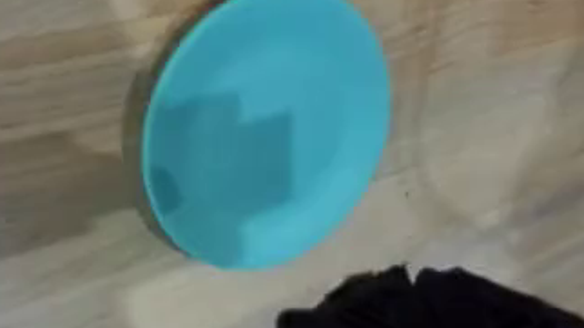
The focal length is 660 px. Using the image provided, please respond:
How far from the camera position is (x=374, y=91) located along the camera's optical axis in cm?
28.4

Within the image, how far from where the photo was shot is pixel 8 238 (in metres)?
0.218

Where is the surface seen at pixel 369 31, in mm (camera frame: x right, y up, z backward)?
(30, 52, -270)

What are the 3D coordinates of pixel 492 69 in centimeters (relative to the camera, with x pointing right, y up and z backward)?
(9.8, 4.5, -33.7)

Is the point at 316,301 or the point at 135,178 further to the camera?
the point at 316,301

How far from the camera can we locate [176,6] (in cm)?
22.9

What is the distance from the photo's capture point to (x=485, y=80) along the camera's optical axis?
0.338 meters

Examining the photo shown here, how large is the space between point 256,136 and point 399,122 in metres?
0.083

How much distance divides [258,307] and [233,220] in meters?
0.054

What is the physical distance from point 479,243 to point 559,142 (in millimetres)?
76

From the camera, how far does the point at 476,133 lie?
34.7 cm

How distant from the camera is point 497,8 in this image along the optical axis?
32.5cm

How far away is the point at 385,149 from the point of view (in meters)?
0.312

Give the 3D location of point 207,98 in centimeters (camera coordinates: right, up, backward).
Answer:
(-3.1, 2.3, -24.1)

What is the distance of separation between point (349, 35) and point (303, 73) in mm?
23

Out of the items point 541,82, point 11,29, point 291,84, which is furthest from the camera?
point 541,82

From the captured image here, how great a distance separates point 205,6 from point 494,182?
20.7 centimetres

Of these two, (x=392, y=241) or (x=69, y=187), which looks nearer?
(x=69, y=187)

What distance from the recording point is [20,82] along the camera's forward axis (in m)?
0.205

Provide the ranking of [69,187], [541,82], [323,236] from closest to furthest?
[69,187] → [323,236] → [541,82]

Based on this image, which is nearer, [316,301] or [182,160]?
[182,160]

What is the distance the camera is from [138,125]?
234mm

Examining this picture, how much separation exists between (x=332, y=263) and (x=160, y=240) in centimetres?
9.7
